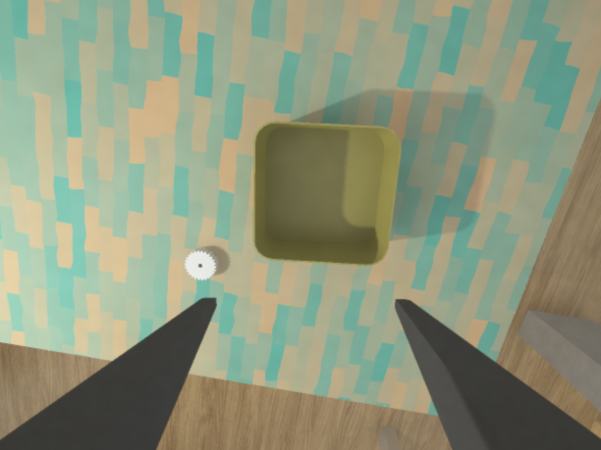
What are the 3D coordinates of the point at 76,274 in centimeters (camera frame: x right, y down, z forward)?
(-40.0, 8.7, 53.9)

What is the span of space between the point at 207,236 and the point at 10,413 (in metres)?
2.37

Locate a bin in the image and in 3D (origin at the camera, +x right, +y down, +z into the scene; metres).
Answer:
(324, 192), at (0.039, -0.052, 0.475)

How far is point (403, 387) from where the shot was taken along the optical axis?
0.57 metres

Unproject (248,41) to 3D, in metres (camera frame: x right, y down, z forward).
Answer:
(-0.073, -0.262, 0.427)

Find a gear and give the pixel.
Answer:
(201, 264)

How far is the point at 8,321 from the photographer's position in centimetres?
57.2

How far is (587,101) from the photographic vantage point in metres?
0.42

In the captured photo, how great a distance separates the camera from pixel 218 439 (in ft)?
5.95

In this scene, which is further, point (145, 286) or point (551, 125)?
point (145, 286)

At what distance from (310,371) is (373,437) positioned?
158.8cm

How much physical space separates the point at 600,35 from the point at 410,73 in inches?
10.06

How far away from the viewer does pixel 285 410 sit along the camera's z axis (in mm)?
1732

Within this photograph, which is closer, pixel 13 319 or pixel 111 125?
pixel 111 125

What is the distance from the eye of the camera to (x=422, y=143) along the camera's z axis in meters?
0.45

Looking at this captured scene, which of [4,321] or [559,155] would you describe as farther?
[4,321]

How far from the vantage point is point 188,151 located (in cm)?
47.2

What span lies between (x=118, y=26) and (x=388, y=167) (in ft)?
1.43

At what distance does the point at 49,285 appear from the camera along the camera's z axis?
0.55 metres
